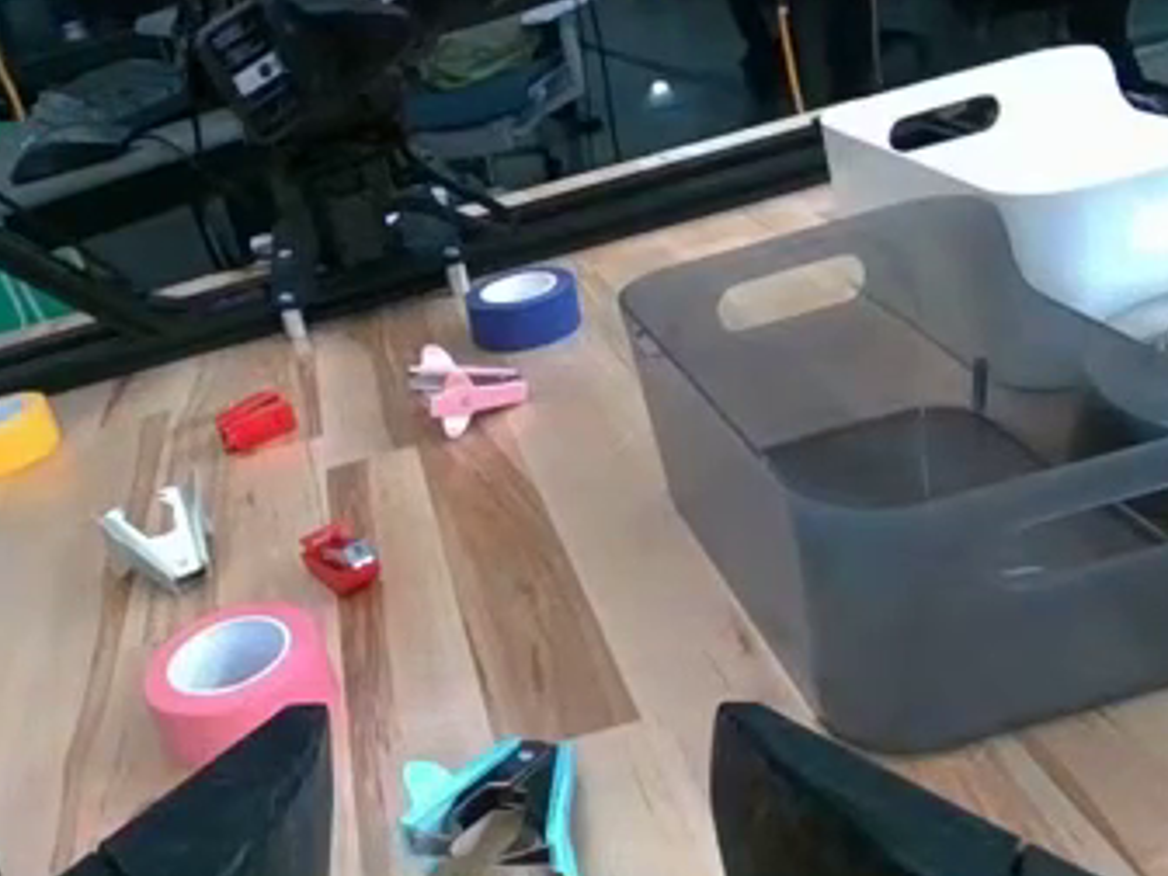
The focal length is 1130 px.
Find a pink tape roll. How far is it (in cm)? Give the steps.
Pixel: (245, 669)
Edge pixels: (155, 711), (325, 641)
Span in pixels = sqrt((325 - 155)^2 + (711 - 641)^2) = 184 px
Real span: about 5.9 cm
Distance = focal length * real span / span in pixels = 1130 * 5.9 / 184 = 36.2 cm
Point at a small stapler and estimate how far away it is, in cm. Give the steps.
Pixel: (516, 780)
Edge pixels: (409, 806), (568, 816)
Span in pixels = sqrt((568 - 409)^2 + (816 - 806)^2) = 159 px
Real span: about 4.2 cm
Distance = focal length * real span / span in pixels = 1130 * 4.2 / 159 = 29.8 cm
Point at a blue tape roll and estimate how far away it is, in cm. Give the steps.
Pixel: (523, 307)
Edge pixels: (472, 320), (577, 299)
Span in pixels = sqrt((577 - 472)^2 + (320 - 299)^2) = 107 px
Real span: about 5.8 cm
Distance = focal length * real span / span in pixels = 1130 * 5.8 / 107 = 61.3 cm
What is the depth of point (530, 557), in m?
0.425
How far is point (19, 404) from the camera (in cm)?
65.2
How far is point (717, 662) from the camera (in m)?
0.349
